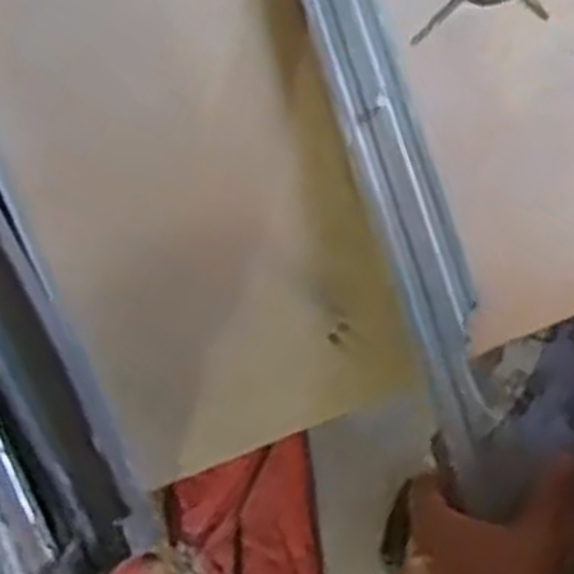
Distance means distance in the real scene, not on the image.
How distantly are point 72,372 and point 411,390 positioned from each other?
21.7 cm

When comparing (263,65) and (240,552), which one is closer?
(263,65)

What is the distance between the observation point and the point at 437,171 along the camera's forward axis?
710mm

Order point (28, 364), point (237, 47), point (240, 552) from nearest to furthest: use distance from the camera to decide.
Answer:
point (28, 364) < point (237, 47) < point (240, 552)

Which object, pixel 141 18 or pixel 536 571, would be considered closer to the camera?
pixel 536 571

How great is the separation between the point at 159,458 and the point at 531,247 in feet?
0.907

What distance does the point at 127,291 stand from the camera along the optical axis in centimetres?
70.2

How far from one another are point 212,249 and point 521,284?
0.675 ft

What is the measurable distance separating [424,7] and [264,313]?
23.2 centimetres

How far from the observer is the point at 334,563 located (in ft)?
4.790

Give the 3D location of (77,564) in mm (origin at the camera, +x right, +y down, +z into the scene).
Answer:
(-123, 163, 654)

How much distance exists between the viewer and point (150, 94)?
2.416 ft

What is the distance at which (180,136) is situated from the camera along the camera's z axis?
73.6 cm

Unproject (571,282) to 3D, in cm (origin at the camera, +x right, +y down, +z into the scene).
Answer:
(18.7, -0.3, 70.4)

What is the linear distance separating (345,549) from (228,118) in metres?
0.869

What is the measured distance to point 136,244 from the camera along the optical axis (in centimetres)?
71.3

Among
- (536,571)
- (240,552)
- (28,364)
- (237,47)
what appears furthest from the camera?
(240,552)

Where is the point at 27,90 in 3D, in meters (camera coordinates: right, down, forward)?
(-0.174, -0.131, 0.716)

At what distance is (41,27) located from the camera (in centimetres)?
72.8

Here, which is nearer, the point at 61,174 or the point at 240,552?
the point at 61,174

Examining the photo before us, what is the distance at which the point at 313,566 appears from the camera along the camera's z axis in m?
1.447

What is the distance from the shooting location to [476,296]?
672 mm

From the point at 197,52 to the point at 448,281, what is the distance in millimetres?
241
